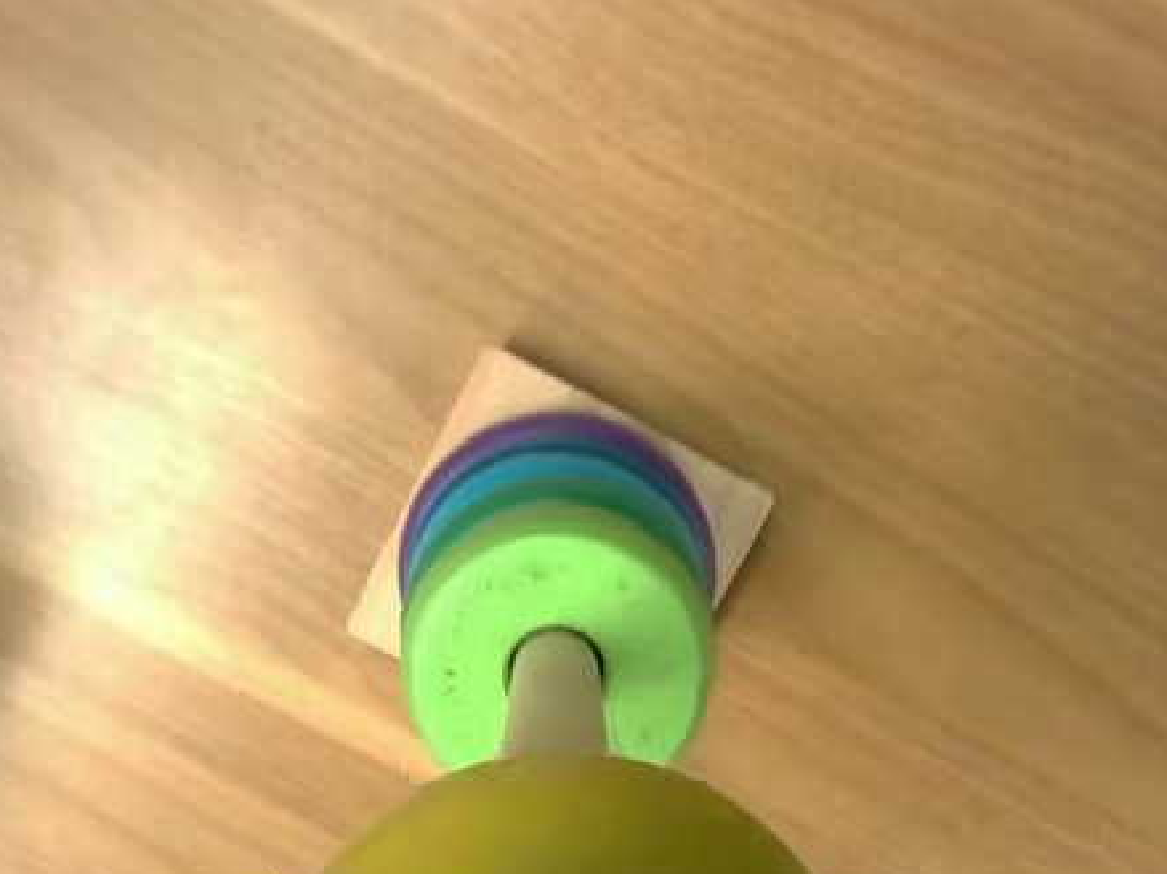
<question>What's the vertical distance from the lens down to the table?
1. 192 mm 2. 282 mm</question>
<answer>2</answer>
